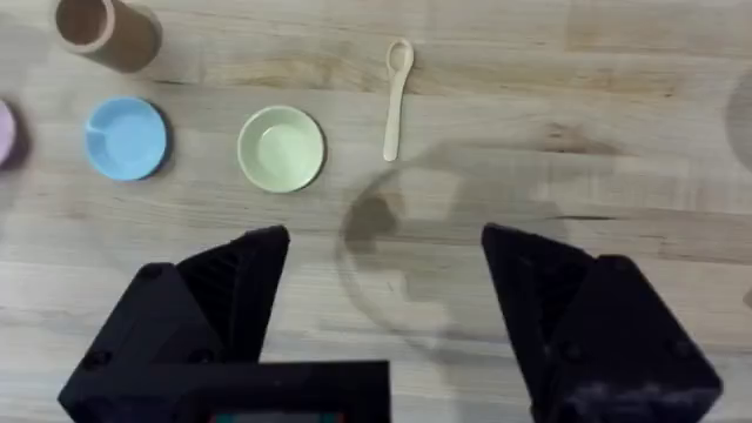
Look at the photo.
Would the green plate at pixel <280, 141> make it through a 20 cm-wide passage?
yes
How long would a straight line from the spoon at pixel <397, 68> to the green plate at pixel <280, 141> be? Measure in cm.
Around 12.7 cm, point to point.
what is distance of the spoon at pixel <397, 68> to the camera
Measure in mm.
It's roughly 391 mm from the lens.
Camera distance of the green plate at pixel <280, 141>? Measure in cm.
Its depth is about 39.8 cm.
